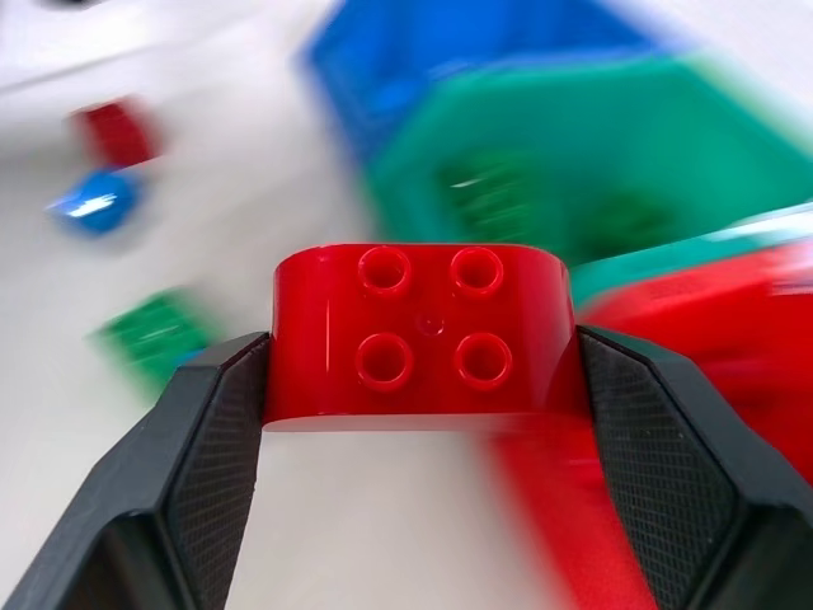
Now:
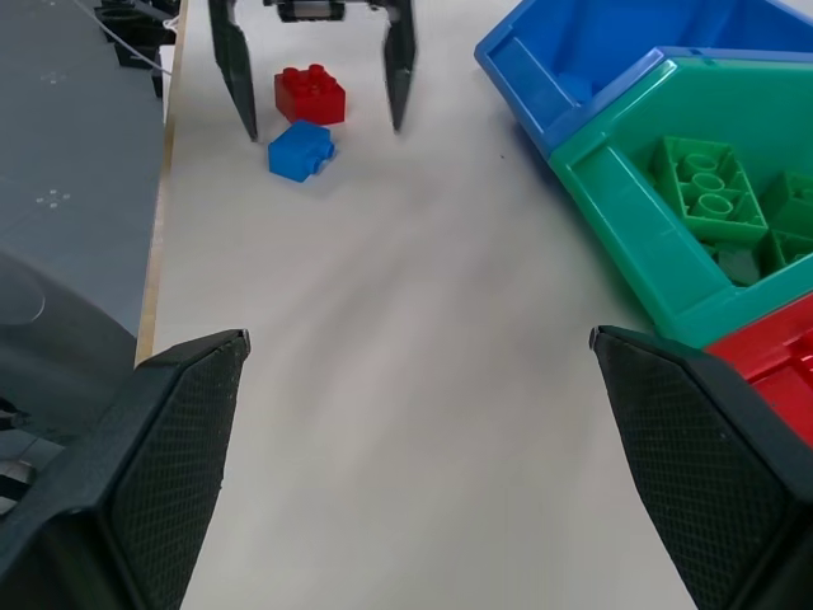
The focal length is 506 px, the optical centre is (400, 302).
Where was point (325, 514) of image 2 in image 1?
out of view
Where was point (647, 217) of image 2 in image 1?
hidden
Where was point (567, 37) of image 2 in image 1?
[389, 42]
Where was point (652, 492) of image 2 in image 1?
on the gripper
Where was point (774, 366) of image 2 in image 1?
hidden
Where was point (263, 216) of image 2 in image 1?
[63, 281]
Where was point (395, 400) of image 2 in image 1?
hidden
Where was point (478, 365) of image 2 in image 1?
hidden
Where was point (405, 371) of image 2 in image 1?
hidden
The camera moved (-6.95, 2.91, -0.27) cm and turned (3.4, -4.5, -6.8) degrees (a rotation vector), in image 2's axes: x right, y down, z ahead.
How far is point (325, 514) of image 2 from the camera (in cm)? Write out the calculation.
Same point in image 1: out of view, so can't triangulate
Depth by eye ≈ 15.6 cm
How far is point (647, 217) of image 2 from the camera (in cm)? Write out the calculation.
Same point in image 1: hidden, so can't triangulate
Depth by eye ≈ 20.5 cm
